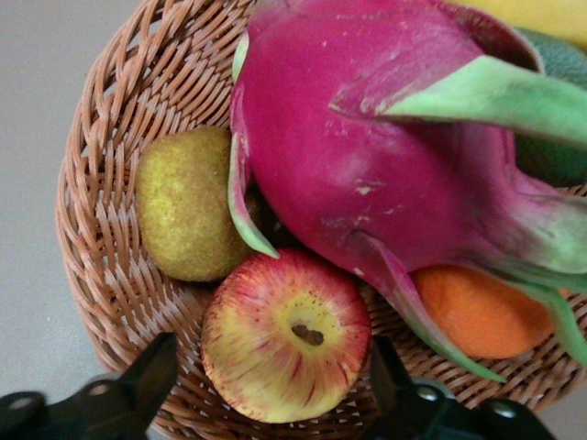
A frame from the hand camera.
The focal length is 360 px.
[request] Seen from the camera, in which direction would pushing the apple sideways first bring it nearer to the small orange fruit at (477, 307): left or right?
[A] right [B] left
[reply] A
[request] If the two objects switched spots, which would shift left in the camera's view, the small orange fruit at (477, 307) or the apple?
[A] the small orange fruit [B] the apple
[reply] A
